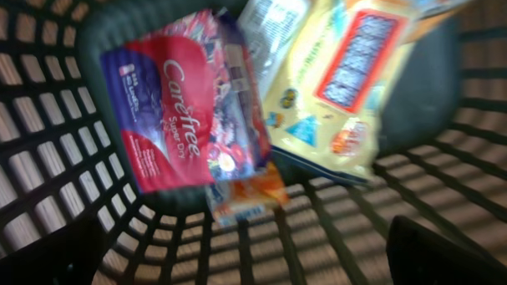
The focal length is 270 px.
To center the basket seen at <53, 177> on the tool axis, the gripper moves 14 cm to the left and 4 cm down.
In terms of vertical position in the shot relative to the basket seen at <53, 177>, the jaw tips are further down.
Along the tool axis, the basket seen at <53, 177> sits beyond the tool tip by 9 cm.
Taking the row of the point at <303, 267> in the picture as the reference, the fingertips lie above it.
